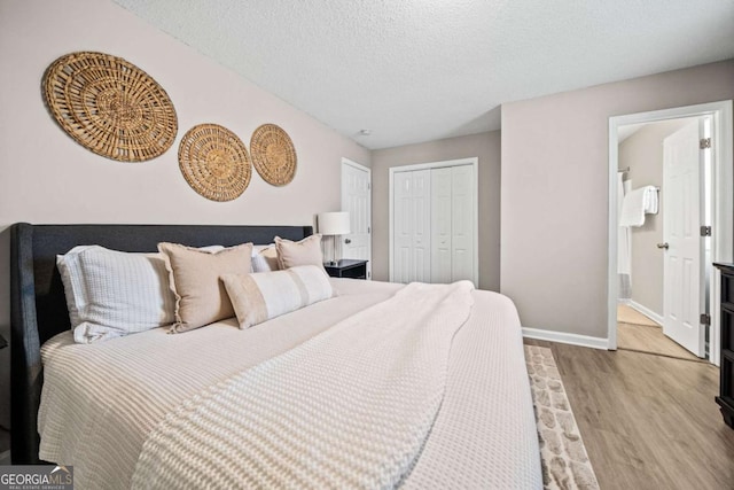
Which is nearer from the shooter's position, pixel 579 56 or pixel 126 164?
pixel 126 164

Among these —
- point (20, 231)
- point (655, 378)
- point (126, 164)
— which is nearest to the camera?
point (20, 231)

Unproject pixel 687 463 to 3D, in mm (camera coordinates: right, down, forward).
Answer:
(1532, 1042, 1325)

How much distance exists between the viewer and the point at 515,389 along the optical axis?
0.82m

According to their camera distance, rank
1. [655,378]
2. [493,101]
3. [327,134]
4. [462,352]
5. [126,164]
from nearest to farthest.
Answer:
[462,352] → [126,164] → [655,378] → [493,101] → [327,134]

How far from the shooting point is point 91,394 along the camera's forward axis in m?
0.86

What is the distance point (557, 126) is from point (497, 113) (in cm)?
68

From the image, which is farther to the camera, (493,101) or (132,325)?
(493,101)

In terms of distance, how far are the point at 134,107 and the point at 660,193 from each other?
534cm

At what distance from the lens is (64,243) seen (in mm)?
1403

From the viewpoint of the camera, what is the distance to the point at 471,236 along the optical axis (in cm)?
391

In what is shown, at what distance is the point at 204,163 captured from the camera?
6.82 feet

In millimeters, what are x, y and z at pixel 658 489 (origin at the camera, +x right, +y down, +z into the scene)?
(1255, 1051, 1192)

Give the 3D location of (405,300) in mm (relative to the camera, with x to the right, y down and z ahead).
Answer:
(233, 334, 1682)

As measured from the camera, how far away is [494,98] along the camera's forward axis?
112 inches

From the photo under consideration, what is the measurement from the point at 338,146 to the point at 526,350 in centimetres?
319

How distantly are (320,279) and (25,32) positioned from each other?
6.23 feet

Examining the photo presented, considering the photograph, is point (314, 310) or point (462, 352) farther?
point (314, 310)

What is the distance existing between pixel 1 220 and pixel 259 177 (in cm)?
153

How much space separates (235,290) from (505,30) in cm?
236

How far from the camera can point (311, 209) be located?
3.21 m

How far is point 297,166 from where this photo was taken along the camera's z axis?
2.99 metres

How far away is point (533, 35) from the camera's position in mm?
1910
